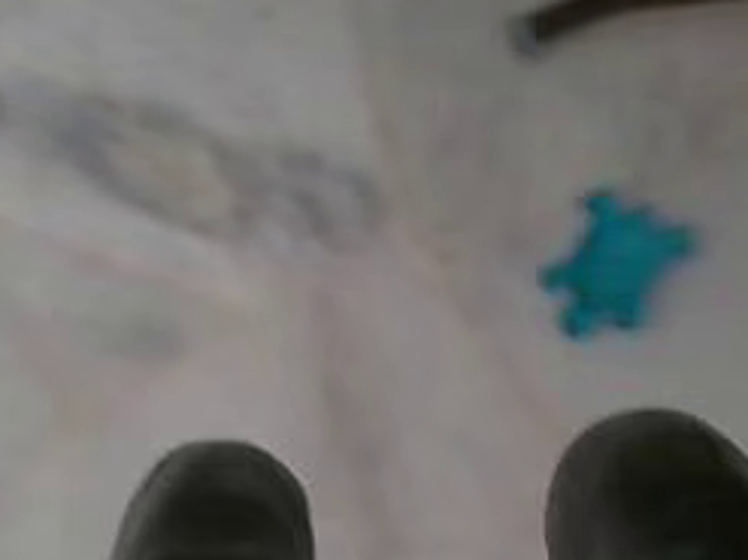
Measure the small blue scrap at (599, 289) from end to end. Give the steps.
Actual span ~ 10.0 cm
Edges: (572, 336), (650, 203)
Span in pixels = sqrt((650 - 572)**2 + (336 - 203)**2) = 154 px
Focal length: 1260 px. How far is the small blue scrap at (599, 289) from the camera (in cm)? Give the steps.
Depth = focal length * actual span / span in pixels = 1260 * 10.0 / 154 = 81.8 cm
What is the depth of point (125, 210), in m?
0.870
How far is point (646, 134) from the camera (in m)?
0.814
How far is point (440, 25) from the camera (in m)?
0.856
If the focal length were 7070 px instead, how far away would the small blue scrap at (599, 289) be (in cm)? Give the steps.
Depth = focal length * actual span / span in pixels = 7070 * 10.0 / 154 = 459.1 cm
